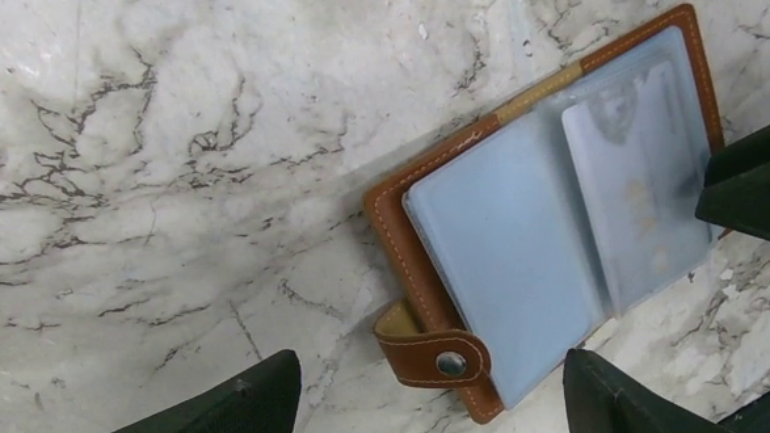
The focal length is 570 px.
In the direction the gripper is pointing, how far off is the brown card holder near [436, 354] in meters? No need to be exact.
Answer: About 0.01m
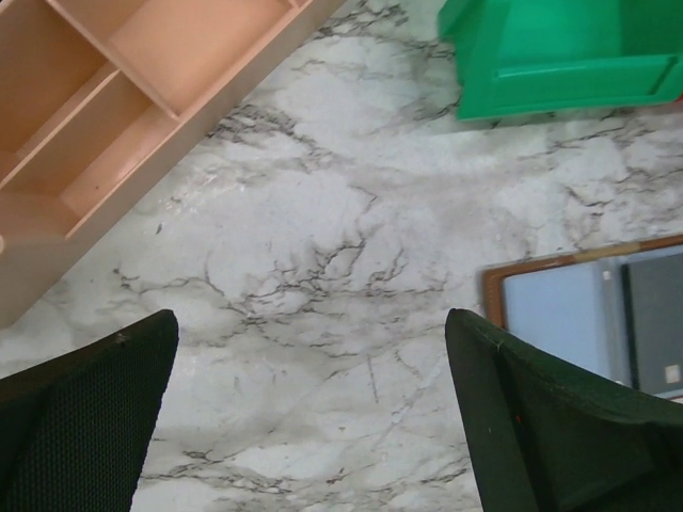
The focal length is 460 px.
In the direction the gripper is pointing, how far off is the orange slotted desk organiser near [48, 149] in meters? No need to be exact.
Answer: About 0.09m
